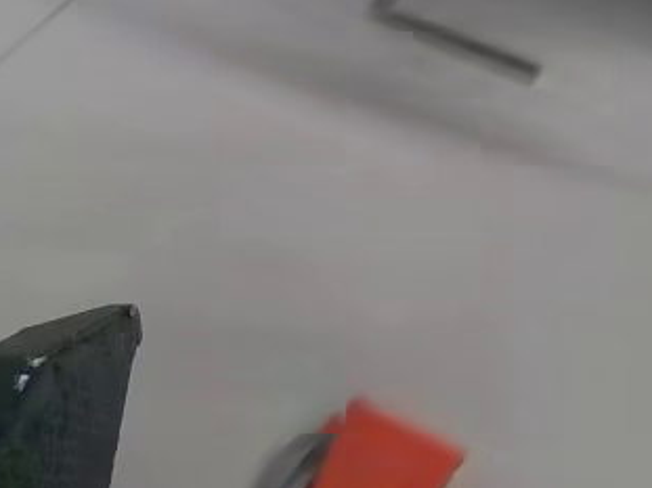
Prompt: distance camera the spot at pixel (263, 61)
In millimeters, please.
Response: approx. 284 mm

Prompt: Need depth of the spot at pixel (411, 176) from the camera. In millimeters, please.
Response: approx. 250 mm

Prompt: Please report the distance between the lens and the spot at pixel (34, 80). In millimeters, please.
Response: approx. 270 mm

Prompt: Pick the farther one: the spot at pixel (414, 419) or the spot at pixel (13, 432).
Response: the spot at pixel (414, 419)

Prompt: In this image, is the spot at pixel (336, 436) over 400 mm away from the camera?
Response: no

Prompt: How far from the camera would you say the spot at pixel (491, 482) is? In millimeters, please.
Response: approx. 186 mm

